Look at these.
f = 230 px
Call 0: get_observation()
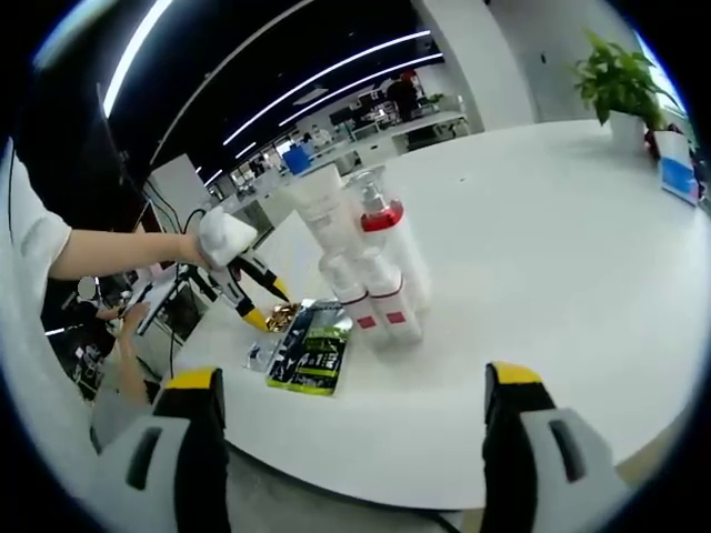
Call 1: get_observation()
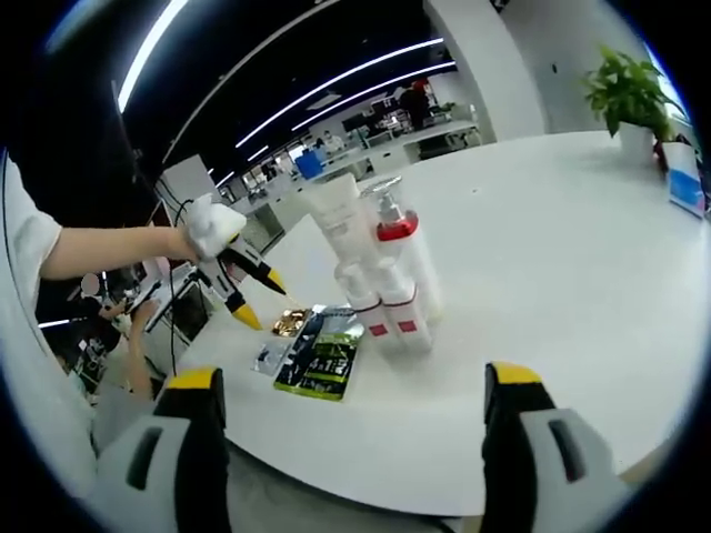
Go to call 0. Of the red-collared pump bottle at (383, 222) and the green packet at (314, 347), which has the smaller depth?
the red-collared pump bottle
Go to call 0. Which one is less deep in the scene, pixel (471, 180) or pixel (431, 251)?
pixel (431, 251)
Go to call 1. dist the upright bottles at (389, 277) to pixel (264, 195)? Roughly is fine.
360 centimeters
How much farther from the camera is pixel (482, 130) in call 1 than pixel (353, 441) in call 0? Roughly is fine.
199 centimeters
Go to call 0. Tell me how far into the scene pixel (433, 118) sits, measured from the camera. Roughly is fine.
235 centimeters
